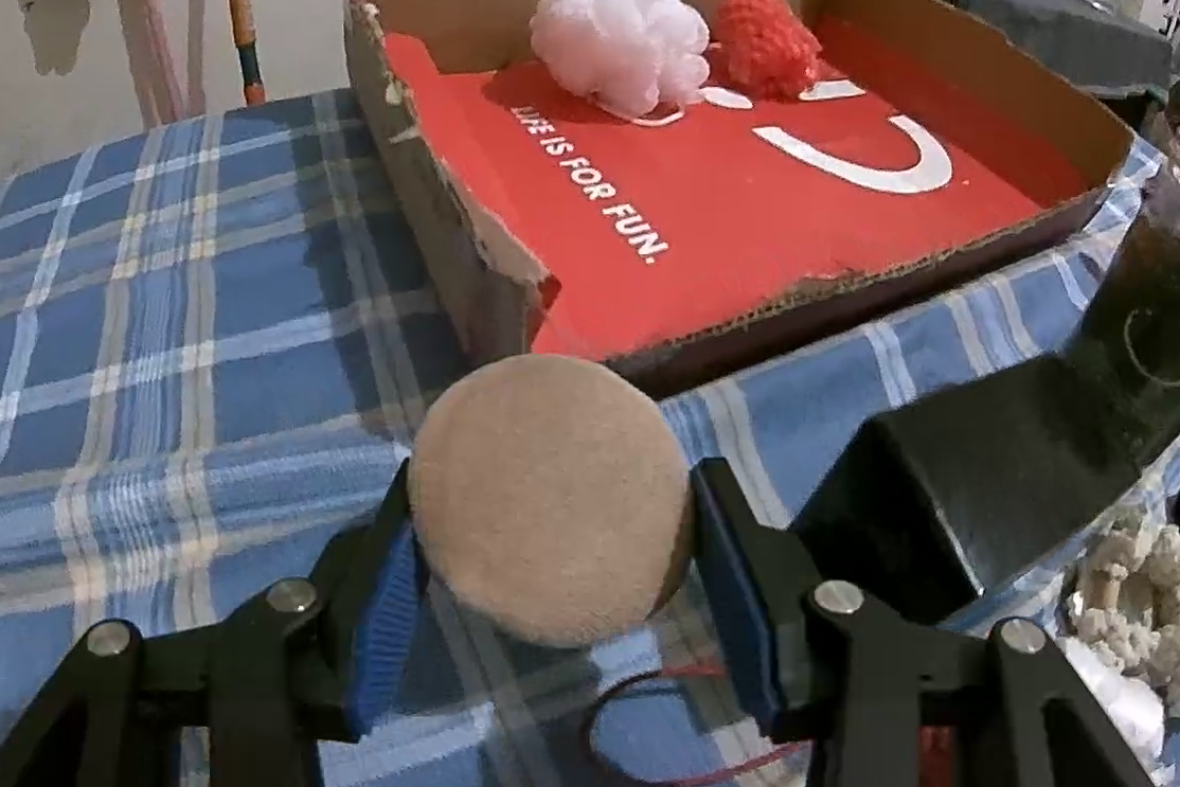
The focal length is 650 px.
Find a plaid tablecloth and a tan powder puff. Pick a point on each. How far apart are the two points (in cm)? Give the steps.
Plaid tablecloth: pixel (117, 316), depth ≈ 21.0 cm
Tan powder puff: pixel (552, 502), depth ≈ 10.1 cm
Offset in the image plane ≈ 17.4 cm
Depth offset = 21.0 − 10.1 = 10.9 cm
Total distance = √(offset in the image plane² + depth offset²) = √(17.4² + 10.9²) = 20.5 cm
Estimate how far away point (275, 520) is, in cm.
15.2
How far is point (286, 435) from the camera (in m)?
0.18
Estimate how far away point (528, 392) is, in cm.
11.1
